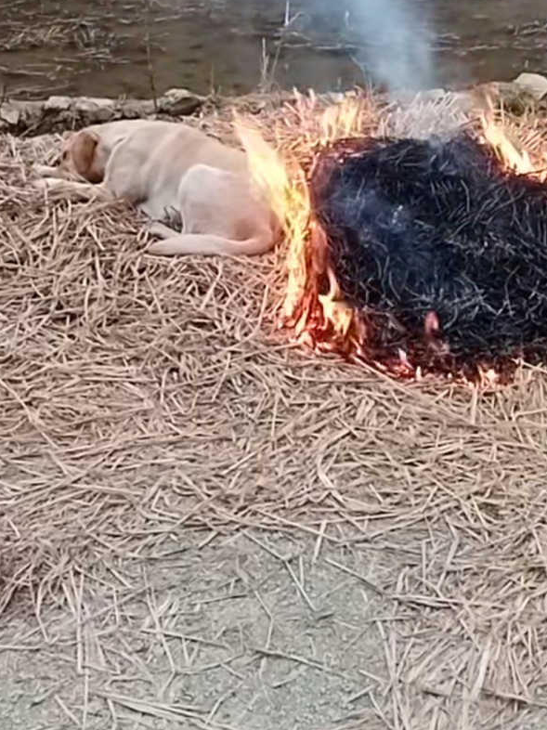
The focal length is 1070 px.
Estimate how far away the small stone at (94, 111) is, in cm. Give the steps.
Edge pixels: (72, 109), (115, 112)
Physical size ≈ 17.5 cm
Size in pixels = √((115 - 72)² + (112 - 109)²) = 43 px
Depth = focal length · physical size / size in pixels = 1070 · 17.5 / 43 = 435.5 cm
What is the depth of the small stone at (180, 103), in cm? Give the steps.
Edge pixels: (157, 103), (204, 103)
Physical size ≈ 18.7 cm
Size in pixels = 204 - 157 = 47 px
Depth = focal length · physical size / size in pixels = 1070 · 18.7 / 47 = 425.7 cm
